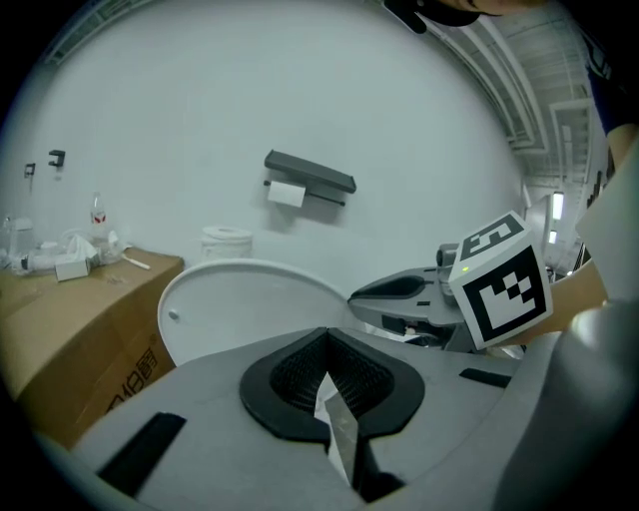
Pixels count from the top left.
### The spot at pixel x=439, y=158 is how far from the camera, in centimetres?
It's roughly 55.2 cm from the lens.

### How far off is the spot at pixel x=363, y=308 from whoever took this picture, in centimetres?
Around 15.2 cm.

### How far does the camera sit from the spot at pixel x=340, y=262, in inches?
23.3 in or so.

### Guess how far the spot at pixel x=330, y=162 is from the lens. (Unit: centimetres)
The spot at pixel x=330, y=162 sits about 47.4 cm away.

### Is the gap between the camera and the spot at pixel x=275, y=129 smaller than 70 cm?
yes

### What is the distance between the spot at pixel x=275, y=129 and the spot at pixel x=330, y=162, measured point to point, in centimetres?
About 22.3 cm apart.

